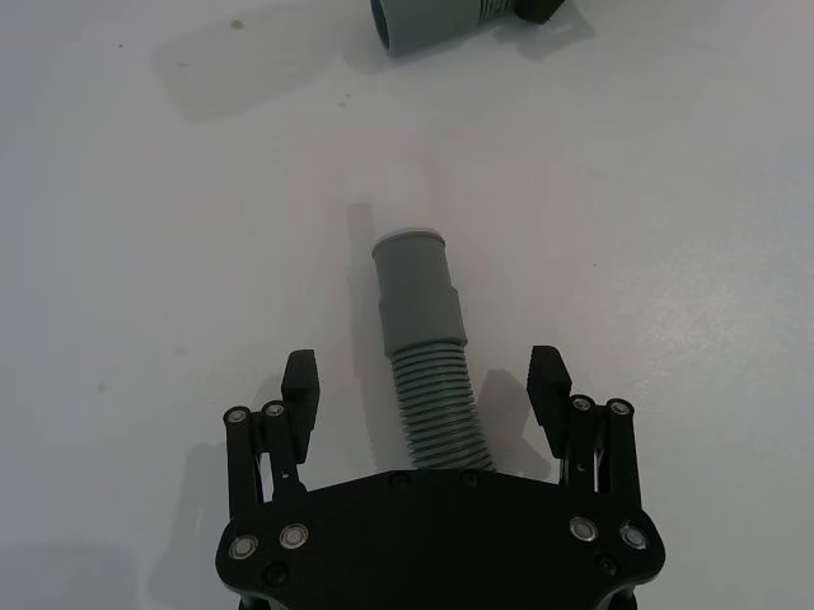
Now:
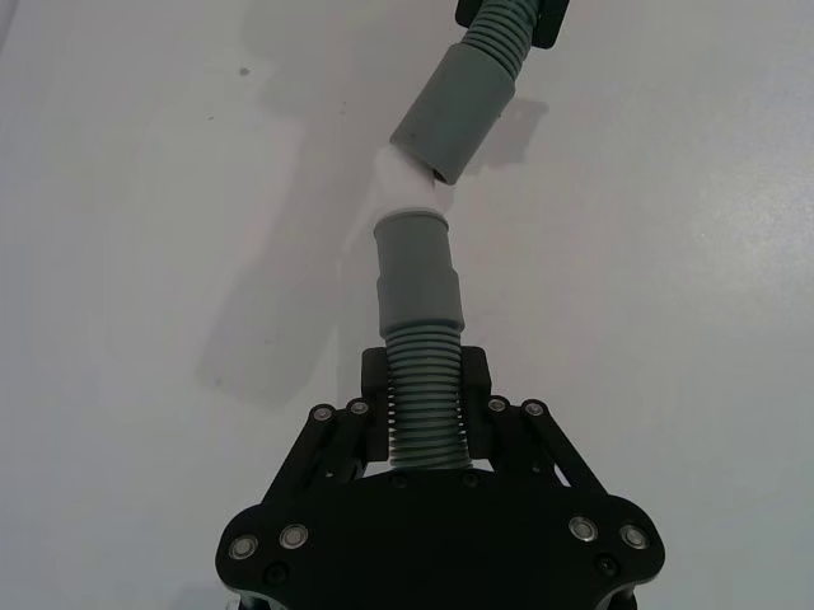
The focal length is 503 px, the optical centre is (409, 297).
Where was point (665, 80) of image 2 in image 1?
[720, 160]
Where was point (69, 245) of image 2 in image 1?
out of view
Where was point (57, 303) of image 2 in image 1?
out of view
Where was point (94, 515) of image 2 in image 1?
out of view
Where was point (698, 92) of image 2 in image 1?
[752, 181]
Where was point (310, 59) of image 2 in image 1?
[349, 24]
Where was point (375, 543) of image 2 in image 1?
on the gripper
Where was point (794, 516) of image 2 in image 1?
out of view
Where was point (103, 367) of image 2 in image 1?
out of view
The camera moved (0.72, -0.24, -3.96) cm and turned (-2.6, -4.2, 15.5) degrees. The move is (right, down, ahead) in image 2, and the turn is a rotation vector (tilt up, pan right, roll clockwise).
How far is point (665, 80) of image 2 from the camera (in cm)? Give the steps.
Match in image 1: (720, 160)
Lens distortion: small
With the camera's turn undone = (720, 160) rotated by (2.6, 4.2, -15.5) degrees = (724, 39)
Shift in x = 724 - 665 = 59 px
Pixels from centre = 724 - 409 = 315 px
Depth = (focal length * move right - pixels from centre * move ahead) / shift = (503 * 0.72 - 315 * (-3.96)) / 59 = (362.16 - (-1247.4)) / 59 = 1609.56 / 59 = 27.3 cm
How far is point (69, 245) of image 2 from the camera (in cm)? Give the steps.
Match in image 1: out of view, so can't triangulate
Estimated depth: about 25.1 cm
